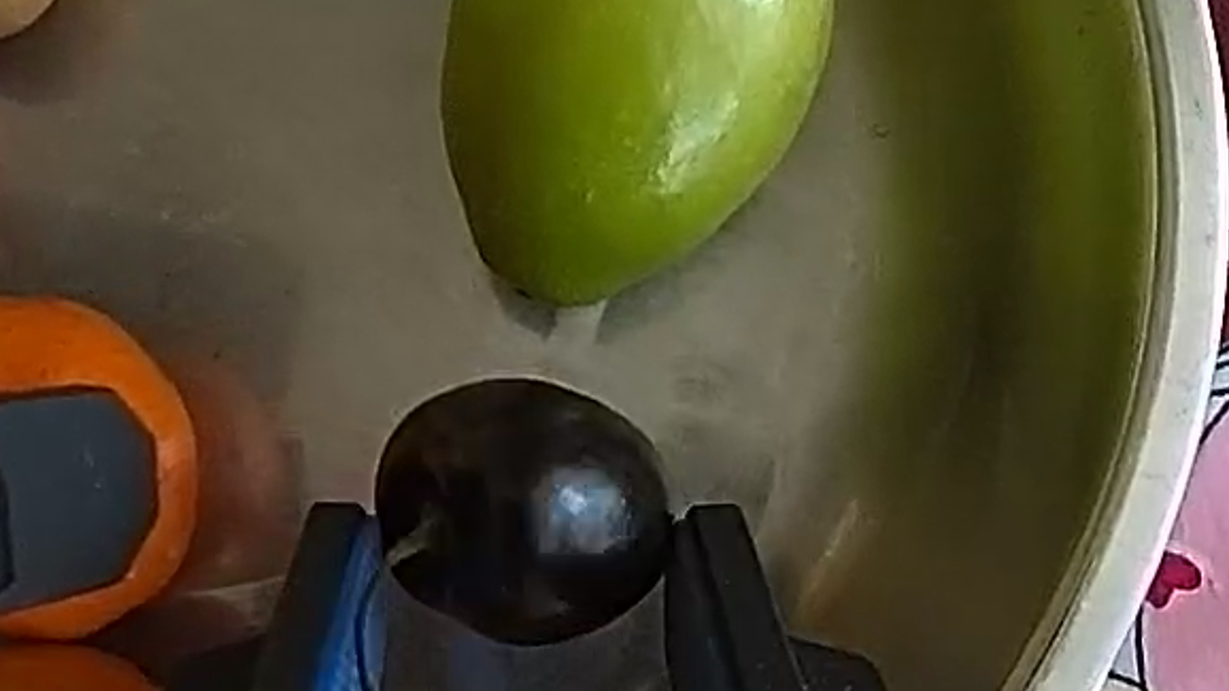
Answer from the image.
Find the true width of the dark cherry.

In reality, the dark cherry is 27 mm wide.

How far does the camera sit from the dark cherry?

The estimated depth of the dark cherry from the camera is 112 mm.

